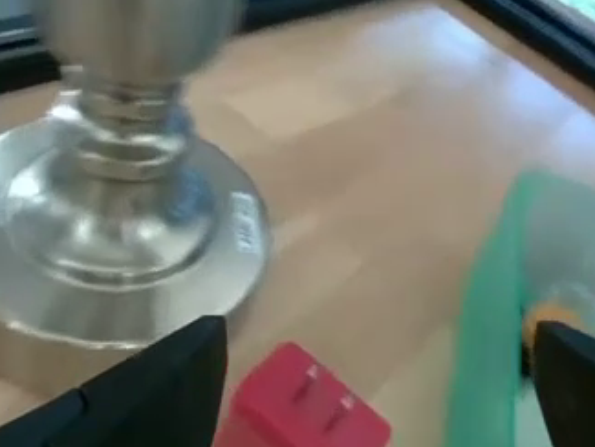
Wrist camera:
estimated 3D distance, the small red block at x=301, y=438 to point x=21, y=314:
0.101 m
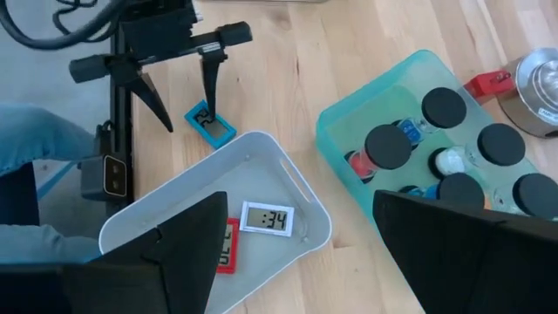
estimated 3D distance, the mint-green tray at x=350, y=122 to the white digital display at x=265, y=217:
0.176 m
